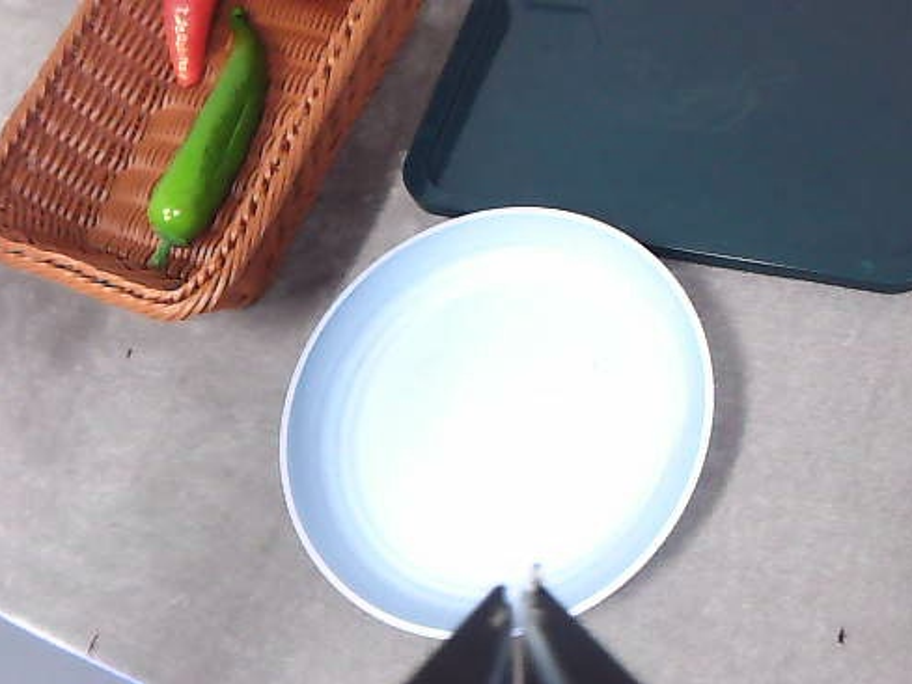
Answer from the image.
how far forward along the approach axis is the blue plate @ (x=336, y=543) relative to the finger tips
9.7 in
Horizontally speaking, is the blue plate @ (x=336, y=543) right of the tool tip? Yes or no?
no
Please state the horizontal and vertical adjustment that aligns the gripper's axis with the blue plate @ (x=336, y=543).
left by 3.4 in, down by 4.5 in
